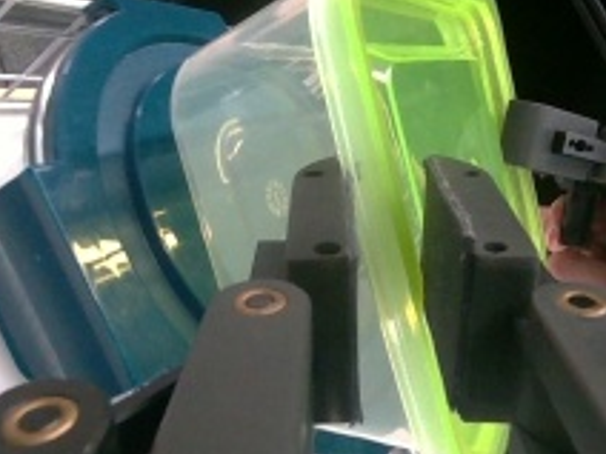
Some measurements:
real distance the spot at pixel [204, 381] to the spot at pixel [455, 381]: 0.040 m.
camera proximity the spot at pixel [533, 341] vs the spot at pixel [64, 366]: The spot at pixel [533, 341].
the spot at pixel [547, 24] depth value: 1.366 m.
depth to the spot at pixel [455, 381]: 0.086 m.
the spot at pixel [204, 381] depth estimate: 0.062 m.
